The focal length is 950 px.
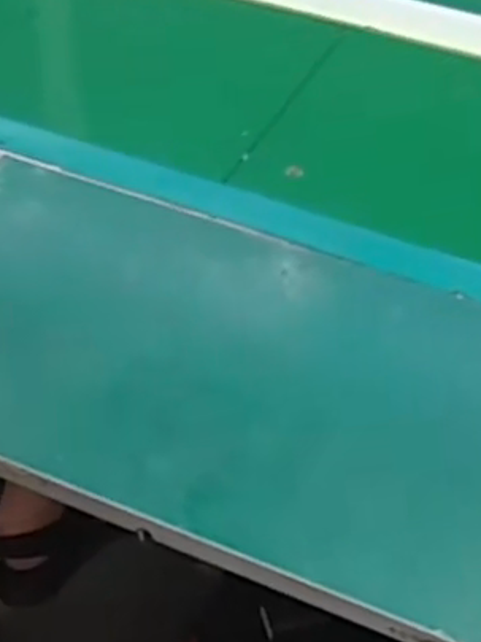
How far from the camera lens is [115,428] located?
55.6 cm

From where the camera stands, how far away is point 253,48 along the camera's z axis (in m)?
1.56

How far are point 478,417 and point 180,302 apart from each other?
215mm

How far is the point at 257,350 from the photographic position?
2.023 ft

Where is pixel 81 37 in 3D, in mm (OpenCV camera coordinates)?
(-264, -468, 1626)

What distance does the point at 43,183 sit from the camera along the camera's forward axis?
72.0 centimetres

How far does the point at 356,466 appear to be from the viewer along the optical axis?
0.56 metres

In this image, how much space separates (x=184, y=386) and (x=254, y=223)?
166mm

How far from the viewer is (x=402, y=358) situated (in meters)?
0.62

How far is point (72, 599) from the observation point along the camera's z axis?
1249mm

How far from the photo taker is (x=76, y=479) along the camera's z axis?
1.702 ft

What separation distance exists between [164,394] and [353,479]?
127 mm

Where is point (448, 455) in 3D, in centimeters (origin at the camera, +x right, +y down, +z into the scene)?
(12.5, 8.1, 56.7)

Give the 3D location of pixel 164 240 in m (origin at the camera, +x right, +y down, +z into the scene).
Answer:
(-0.055, -0.057, 0.691)

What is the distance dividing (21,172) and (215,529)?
1.137 ft

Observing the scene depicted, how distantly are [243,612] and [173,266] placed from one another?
0.881 ft

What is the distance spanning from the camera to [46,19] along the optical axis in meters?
1.62

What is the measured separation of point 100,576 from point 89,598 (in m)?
0.03
